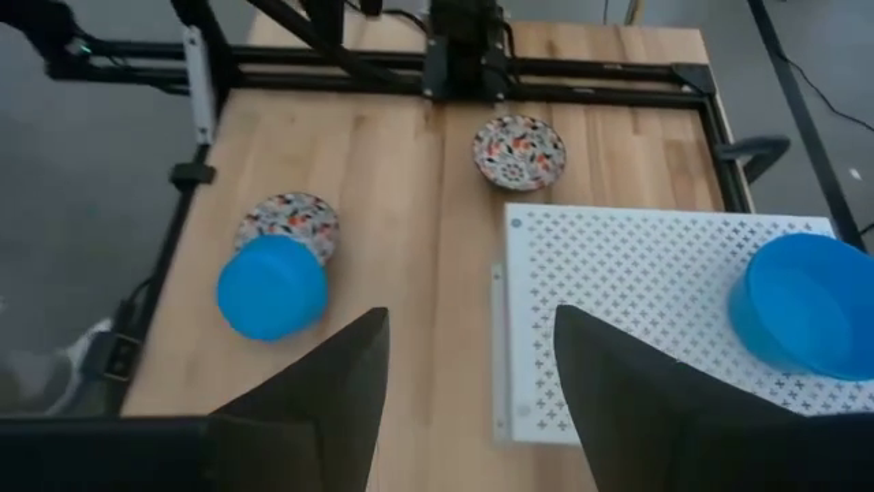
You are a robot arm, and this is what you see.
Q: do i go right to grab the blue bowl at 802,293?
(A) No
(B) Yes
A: (B) Yes
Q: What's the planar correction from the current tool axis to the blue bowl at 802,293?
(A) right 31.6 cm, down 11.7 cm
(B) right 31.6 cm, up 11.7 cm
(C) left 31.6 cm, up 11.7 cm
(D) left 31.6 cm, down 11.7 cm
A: (A) right 31.6 cm, down 11.7 cm
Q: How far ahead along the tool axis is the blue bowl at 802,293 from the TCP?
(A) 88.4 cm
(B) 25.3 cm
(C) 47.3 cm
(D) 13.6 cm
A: (B) 25.3 cm
